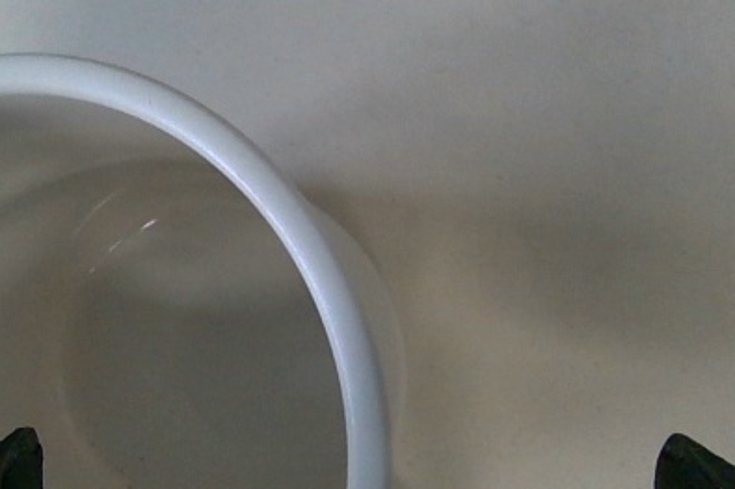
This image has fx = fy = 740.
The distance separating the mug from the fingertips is 3 inches.
